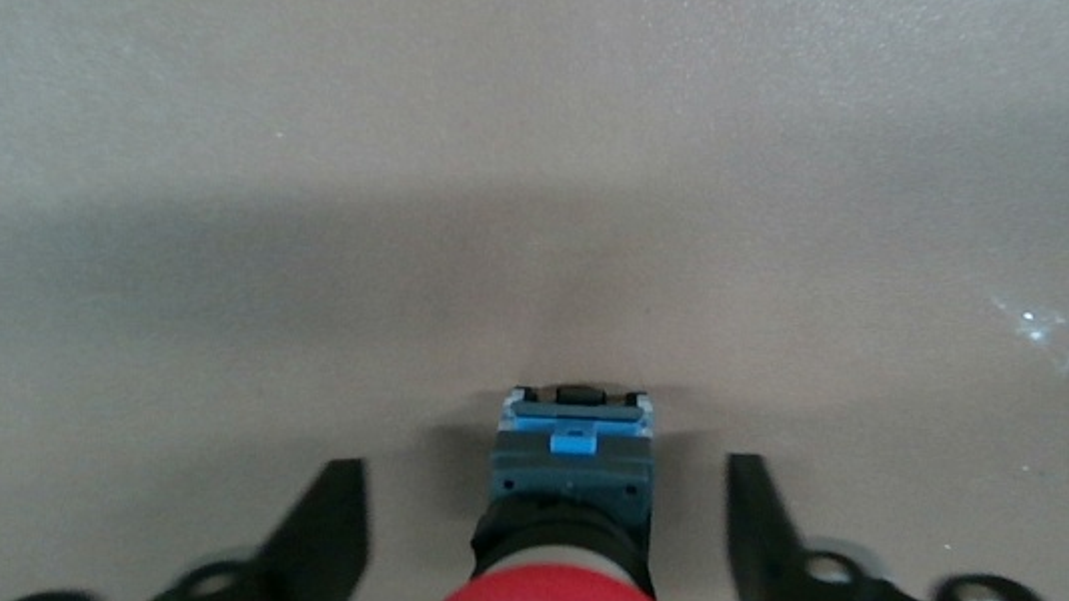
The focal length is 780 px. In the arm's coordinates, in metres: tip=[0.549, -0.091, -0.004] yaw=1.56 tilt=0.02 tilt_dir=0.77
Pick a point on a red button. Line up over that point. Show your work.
Red button: at (563, 587)
Going straight down, the gripper lands at: (549, 478)
Error right in the picture ≈ 0.006 m
Error up in the picture ≈ 0.020 m, ignoring height (the point only appears below the landing spot because of the viewpoint)
Picture right, in the arm's axes = (cos(yaw), sin(yaw)) = (cos(1.56), sin(1.56)) = (0.011, 1.000)
Picture up, in the arm's axes = (-sin(yaw), cos(yaw)) = (-1.000, 0.011)
Move = error right × picture right + error up × picture up = 0.006 × (0.011, 1.000) + 0.020 × (-1.000, 0.011) = (-0.020, 0.006) m
Target = tip + move = (0.549, -0.091) + (-0.020, 0.006) = (0.529, -0.085) m
Length of the move = √((-0.020)² + 0.006²) = 0.021 m
Lined up before the move (within 0.02 m)? 0.021 ≥ 0.02, so no
